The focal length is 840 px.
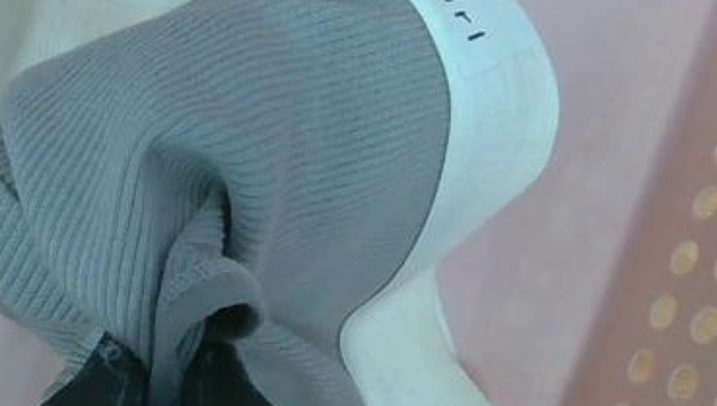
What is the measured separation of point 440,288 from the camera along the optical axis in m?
0.234

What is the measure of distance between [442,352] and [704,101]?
0.320 ft

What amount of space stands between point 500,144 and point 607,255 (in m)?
0.084

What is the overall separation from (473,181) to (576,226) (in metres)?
0.079

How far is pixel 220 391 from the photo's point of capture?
10.0 cm

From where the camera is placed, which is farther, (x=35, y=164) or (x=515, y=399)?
(x=515, y=399)

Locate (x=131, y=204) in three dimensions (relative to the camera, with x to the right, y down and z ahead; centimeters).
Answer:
(-3.4, 0.0, 12.1)

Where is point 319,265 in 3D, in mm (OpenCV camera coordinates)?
(-7, 11, 150)

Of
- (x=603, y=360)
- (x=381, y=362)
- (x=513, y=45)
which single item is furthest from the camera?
(x=603, y=360)

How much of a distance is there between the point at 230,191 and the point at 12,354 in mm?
110

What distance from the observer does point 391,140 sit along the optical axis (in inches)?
6.03

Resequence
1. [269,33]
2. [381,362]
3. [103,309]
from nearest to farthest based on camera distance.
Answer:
[103,309] < [269,33] < [381,362]

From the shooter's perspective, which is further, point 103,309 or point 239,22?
point 239,22

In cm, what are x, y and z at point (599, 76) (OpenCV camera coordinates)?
(6.4, -3.4, 24.3)

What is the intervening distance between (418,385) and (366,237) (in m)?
0.082

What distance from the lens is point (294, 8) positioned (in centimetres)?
14.9

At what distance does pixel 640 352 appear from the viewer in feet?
0.754

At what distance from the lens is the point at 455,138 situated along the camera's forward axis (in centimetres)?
16.5

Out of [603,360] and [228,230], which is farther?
[603,360]

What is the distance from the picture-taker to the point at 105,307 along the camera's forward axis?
0.117 m

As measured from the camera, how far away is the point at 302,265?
0.146 metres

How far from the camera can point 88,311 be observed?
0.390 feet

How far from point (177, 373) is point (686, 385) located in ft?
0.483
